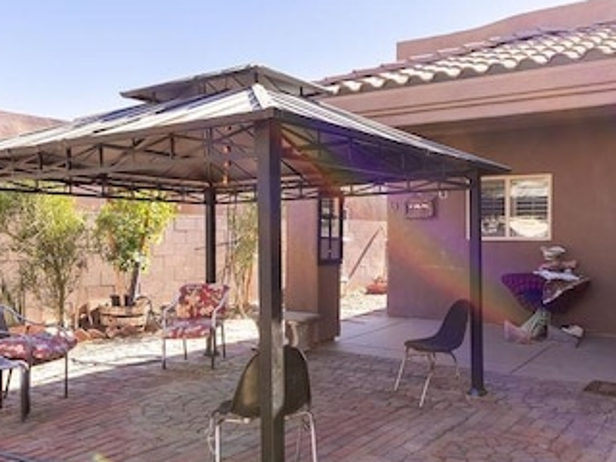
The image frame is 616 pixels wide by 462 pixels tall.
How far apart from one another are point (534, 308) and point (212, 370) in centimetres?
447

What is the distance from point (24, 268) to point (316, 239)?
4.07 metres

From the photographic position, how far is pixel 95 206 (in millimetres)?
11157

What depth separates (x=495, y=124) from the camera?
7.72m

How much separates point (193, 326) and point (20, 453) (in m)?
2.47

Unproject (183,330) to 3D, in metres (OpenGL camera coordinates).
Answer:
(-1.34, -1.11, -6.51)

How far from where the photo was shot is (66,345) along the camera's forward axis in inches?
224

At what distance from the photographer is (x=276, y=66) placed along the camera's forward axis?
5385 mm

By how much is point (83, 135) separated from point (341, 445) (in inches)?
109

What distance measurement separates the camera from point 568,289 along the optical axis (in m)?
7.40

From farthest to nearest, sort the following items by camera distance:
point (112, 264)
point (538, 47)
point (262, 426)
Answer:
point (112, 264)
point (538, 47)
point (262, 426)

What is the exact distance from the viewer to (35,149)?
14.4 ft

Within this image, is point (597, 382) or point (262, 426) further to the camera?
point (597, 382)

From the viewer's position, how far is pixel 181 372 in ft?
21.5

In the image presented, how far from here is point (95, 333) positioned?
28.9 feet

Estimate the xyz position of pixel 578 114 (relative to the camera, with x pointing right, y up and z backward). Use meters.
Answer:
(3.34, 1.43, -6.71)

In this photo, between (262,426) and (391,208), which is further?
(391,208)

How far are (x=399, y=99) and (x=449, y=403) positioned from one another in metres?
3.63

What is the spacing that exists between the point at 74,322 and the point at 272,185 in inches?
269

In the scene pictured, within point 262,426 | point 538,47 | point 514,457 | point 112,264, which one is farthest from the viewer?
point 112,264

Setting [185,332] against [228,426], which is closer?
[228,426]

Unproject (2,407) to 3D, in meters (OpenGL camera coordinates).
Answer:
(-2.71, -1.60, -5.46)

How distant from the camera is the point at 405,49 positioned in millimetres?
11696
